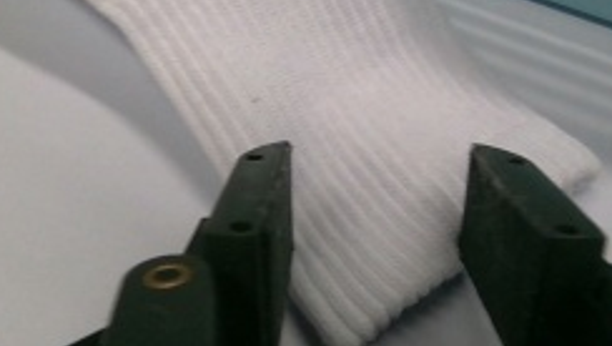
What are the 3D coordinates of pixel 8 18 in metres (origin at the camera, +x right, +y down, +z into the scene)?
(-0.084, -0.044, 0.158)

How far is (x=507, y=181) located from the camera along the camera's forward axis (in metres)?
0.08

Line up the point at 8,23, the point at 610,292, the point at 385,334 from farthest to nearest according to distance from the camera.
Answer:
the point at 8,23 → the point at 385,334 → the point at 610,292

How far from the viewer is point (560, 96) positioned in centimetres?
13.2

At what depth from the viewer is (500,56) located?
14.0 centimetres

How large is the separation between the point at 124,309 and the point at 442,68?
0.09m

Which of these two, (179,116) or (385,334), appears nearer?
(385,334)

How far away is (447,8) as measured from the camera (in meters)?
0.15

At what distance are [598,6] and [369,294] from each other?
0.346ft

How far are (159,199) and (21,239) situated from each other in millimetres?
30

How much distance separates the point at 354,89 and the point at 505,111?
3.4 centimetres

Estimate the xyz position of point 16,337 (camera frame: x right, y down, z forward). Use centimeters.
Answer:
(-5.5, 3.1, 10.7)

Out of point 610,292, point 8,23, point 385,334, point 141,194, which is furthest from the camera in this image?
point 8,23

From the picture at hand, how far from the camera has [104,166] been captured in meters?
0.13

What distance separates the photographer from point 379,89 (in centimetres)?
12.6

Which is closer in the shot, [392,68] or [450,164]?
[450,164]

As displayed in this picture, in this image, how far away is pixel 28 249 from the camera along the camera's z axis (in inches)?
4.60

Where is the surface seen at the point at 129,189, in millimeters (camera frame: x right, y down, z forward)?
(-39, 4, 123)

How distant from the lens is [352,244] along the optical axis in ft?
0.32

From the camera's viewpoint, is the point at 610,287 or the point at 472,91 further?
the point at 472,91

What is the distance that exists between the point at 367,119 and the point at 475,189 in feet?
0.12

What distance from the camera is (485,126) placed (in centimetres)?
11.3
